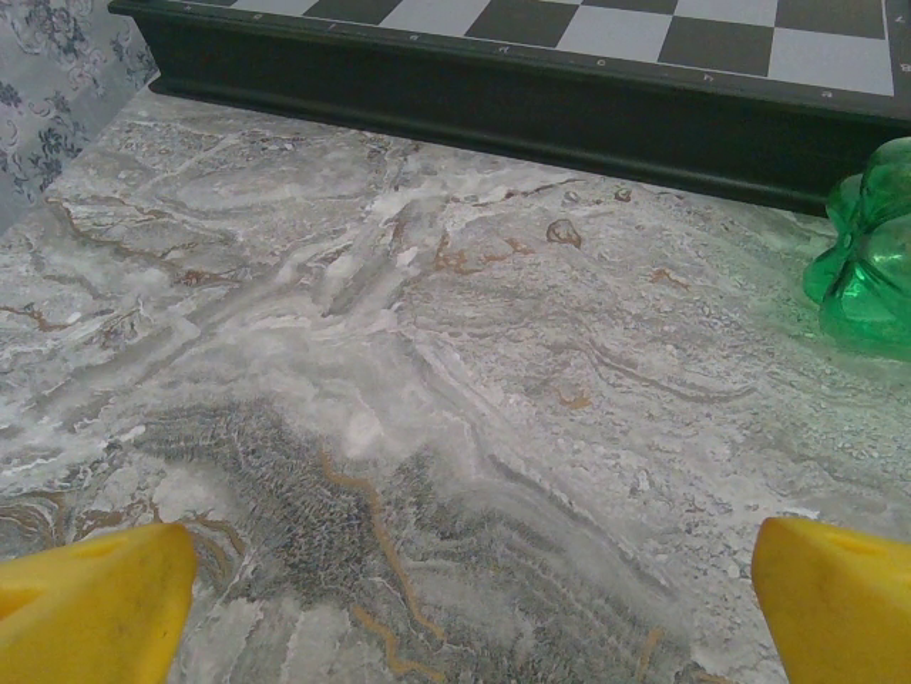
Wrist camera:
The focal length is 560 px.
Q1. How far ahead of the fingertips is the green bottle seen at (859, 284), measured along the gripper's pointing direction? Tell me briefly.
A1. 7.5 cm more.

Q2. Where is the green bottle seen at (859, 284) left-right relative to the gripper fingers, and how far? Tell me briefly.
A2. Best guess: 10.6 cm right.

Q3. In the picture from the camera on the wrist, what's the up/down difference between the green bottle seen at (859, 284) and the gripper's direction line? Answer in a sentence.
A3. It's 2.1 cm up.

